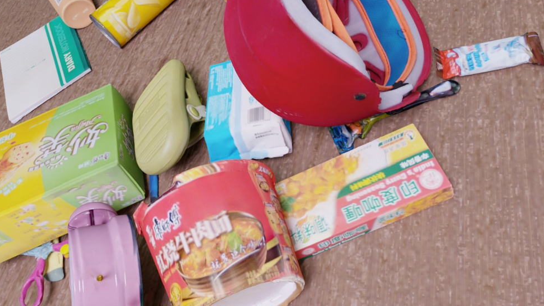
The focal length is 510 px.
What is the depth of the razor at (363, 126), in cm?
53.5
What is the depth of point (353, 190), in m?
0.478
